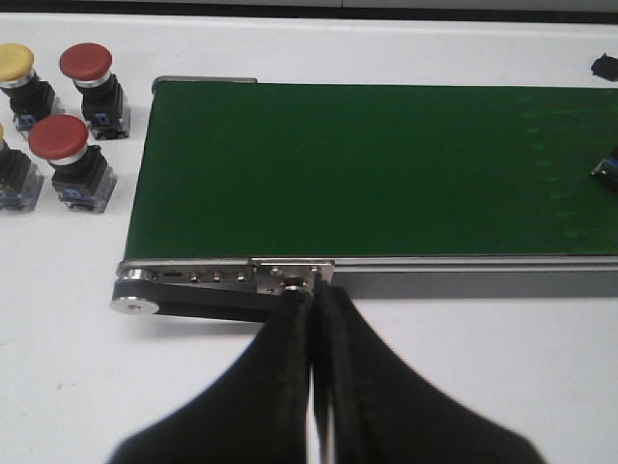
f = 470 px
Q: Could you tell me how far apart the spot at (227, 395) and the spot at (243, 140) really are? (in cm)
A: 28.3
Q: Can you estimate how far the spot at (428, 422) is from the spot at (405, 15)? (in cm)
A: 53.3
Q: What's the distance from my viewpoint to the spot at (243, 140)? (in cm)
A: 33.9
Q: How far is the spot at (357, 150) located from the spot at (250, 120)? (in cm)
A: 8.2
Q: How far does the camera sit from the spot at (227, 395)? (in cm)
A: 7.0
